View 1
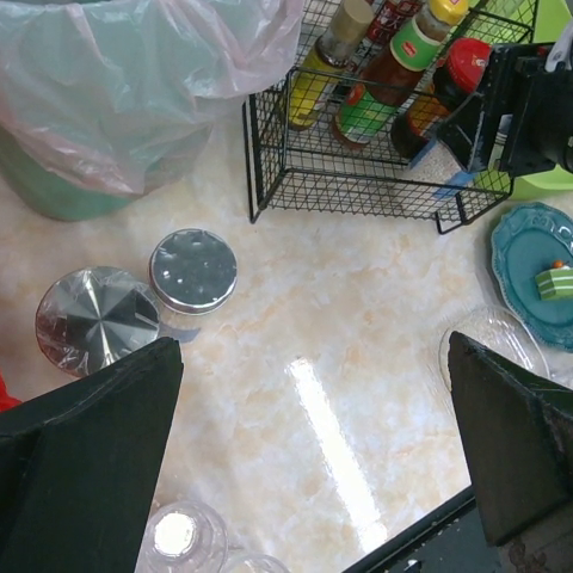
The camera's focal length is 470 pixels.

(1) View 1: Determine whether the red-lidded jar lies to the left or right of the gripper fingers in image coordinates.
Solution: right
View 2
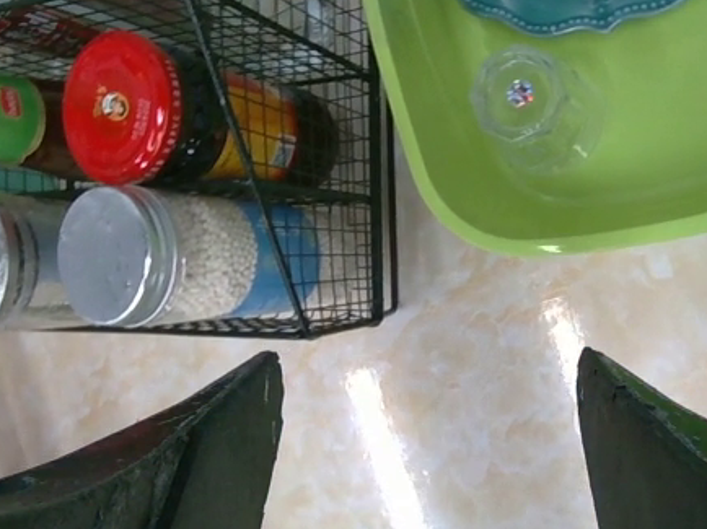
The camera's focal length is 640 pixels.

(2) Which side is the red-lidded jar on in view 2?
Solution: left
